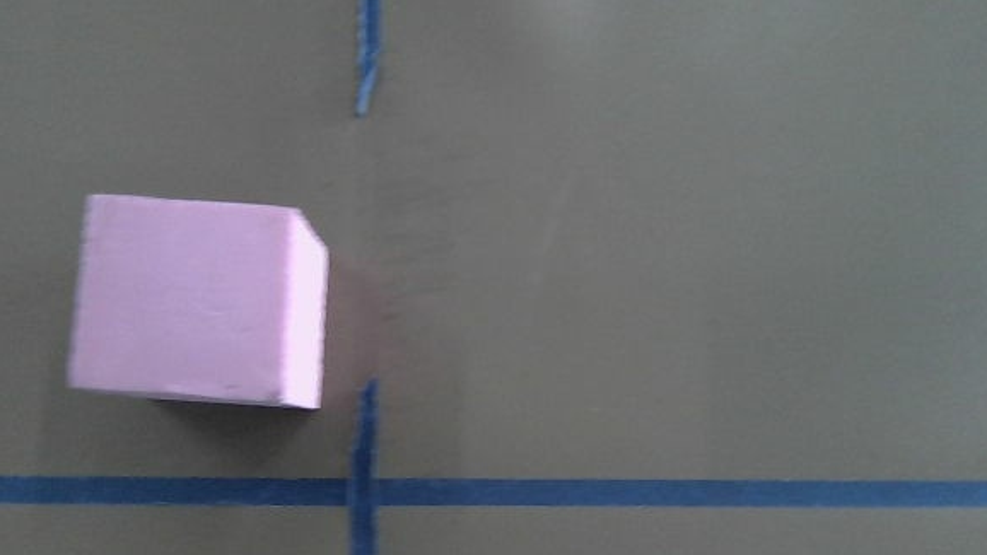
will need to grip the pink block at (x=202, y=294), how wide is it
7.8 centimeters
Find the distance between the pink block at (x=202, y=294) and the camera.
23.7 centimeters
